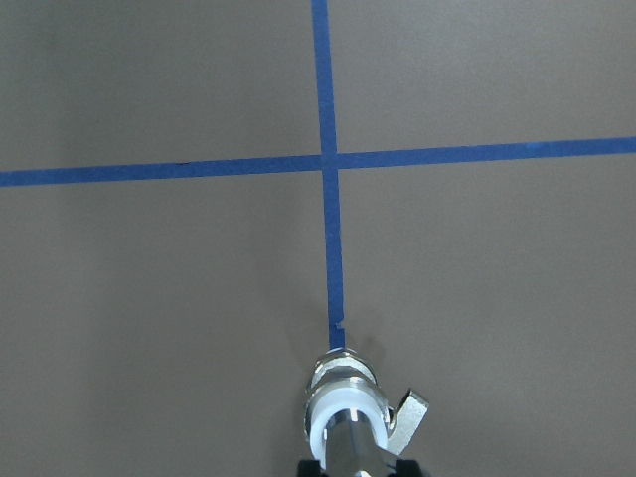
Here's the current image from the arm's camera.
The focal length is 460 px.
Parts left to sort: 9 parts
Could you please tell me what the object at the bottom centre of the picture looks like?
A shiny metal fitting with a white ring

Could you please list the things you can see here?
Metal fitting with white ring, blue lines, grey surface, dark gripper tips

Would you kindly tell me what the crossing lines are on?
The crossing lines are on a flat grey surface.

Can you measure the pipe near column 348, row 449 to the spot at pixel column 372, row 257?
14.5 centimeters

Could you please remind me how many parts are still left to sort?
There are 9 parts left to sort.

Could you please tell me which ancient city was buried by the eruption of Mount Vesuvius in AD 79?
Pompeii was buried by the eruption of Mount Vesuvius in AD 79, along with nearby towns such as Herculaneum.

How much extra distance from the camera does the PPR valve near column 342, row 396 have compared with the pipe near column 348, row 449?
3.6 centimeters

